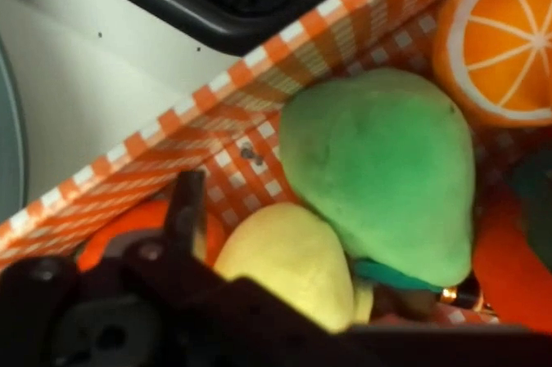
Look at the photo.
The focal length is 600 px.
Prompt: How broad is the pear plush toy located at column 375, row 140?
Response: around 5.8 cm

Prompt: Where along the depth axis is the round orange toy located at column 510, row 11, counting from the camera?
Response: around 18.4 cm

